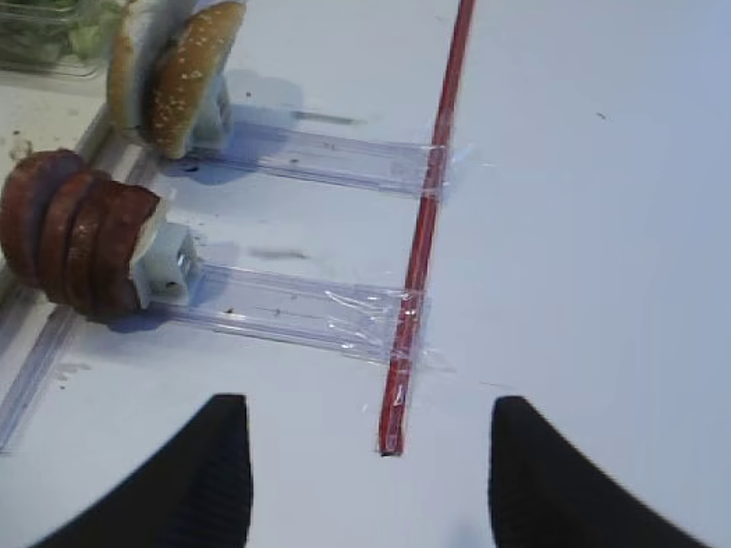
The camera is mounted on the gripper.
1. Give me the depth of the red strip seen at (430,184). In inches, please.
15.6
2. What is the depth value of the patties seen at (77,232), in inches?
11.6
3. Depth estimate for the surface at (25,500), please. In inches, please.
11.2
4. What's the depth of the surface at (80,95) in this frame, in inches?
16.9
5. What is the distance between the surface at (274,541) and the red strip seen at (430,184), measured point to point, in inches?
8.4
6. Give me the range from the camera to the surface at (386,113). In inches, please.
17.0
